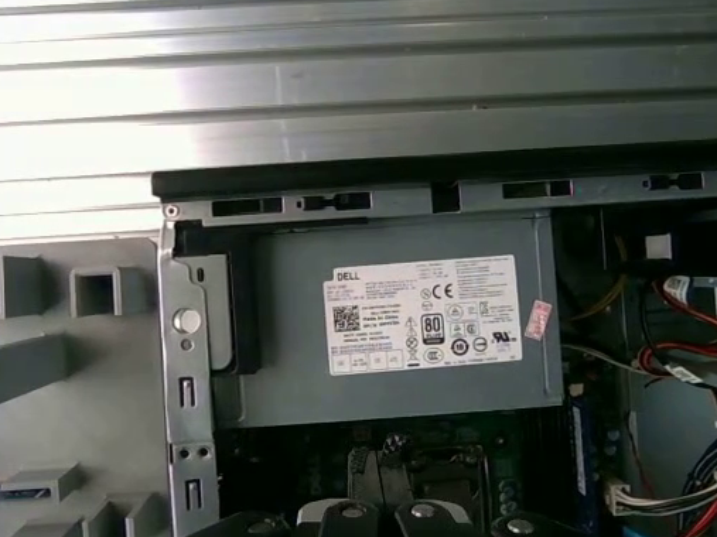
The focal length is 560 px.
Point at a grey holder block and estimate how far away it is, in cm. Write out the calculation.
Location: (103, 290)
Edges: (69, 292), (146, 290)
Size in pixels = √((146 − 69)² + (292 − 290)²) = 77 px
Actual size ≈ 4.6 cm
Depth = focal length × actual size / size in pixels = 560 × 4.6 / 77 = 33.5 cm
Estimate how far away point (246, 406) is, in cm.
22.1
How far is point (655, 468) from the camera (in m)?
0.375
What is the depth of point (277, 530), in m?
0.098
